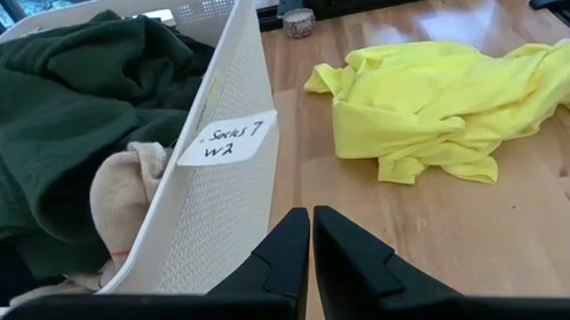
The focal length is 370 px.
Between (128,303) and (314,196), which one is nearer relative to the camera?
(128,303)

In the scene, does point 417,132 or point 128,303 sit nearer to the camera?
point 128,303

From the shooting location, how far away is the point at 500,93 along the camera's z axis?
40.7 cm

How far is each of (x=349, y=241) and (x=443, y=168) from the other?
381 millimetres

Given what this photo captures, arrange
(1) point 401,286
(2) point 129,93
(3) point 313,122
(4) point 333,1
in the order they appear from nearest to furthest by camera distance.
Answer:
(1) point 401,286 → (2) point 129,93 → (3) point 313,122 → (4) point 333,1

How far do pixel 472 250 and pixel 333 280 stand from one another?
32.0cm

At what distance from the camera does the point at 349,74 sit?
0.527m

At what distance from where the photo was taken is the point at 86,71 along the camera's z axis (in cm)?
28.0

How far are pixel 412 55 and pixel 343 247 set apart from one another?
456 mm

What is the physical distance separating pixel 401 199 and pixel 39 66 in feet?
1.175

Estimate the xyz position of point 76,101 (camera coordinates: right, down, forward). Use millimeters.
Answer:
(-147, -41, 255)

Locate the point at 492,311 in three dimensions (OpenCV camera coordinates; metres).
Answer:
(0.019, 0.014, 0.034)

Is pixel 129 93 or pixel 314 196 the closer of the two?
pixel 129 93

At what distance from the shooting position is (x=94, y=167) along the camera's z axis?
21.0 cm

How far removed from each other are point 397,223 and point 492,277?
0.318 ft

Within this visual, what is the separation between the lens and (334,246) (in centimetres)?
8.1

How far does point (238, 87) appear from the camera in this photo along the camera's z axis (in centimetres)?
32.4

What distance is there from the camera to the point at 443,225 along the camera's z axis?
37.7cm

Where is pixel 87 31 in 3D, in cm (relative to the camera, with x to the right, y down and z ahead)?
(-15.6, -10.2, 28.6)

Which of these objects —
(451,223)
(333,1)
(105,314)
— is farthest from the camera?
(333,1)

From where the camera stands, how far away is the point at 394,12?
28.31 inches

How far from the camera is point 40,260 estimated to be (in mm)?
235

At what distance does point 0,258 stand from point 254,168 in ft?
0.719
